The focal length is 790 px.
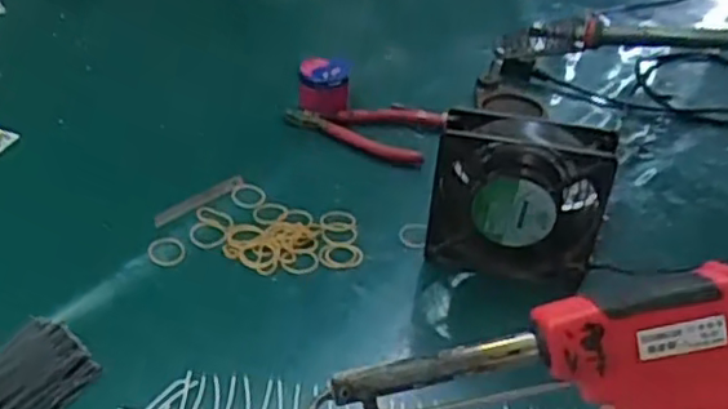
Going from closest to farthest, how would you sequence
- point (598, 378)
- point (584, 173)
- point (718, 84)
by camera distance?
point (598, 378), point (584, 173), point (718, 84)

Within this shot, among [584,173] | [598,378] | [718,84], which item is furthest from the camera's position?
[718,84]

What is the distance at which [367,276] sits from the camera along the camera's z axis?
0.620 metres

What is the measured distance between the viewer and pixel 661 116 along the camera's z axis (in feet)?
2.659

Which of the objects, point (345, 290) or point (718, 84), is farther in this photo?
point (718, 84)

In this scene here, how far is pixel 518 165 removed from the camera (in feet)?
1.930

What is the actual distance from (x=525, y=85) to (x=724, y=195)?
24.0 centimetres

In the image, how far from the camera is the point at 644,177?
73.8cm

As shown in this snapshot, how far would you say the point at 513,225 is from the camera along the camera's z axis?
0.598m

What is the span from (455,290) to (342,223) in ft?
0.360

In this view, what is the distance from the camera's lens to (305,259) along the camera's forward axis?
628 millimetres

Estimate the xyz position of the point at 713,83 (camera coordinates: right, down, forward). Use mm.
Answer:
(349, -121, 869)

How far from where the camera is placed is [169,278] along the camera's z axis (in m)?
0.598

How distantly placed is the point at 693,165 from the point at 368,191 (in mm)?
293

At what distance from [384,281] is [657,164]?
0.296m

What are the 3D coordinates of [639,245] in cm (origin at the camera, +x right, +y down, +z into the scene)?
(21.7, 3.5, 66.7)

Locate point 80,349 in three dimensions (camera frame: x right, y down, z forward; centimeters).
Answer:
(-19.4, 9.9, 51.4)

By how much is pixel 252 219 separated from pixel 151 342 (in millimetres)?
157

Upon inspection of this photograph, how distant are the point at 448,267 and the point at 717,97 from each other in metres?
0.384

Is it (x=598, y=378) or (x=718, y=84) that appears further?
(x=718, y=84)

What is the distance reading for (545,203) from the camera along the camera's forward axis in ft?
1.907

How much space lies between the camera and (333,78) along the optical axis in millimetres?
779
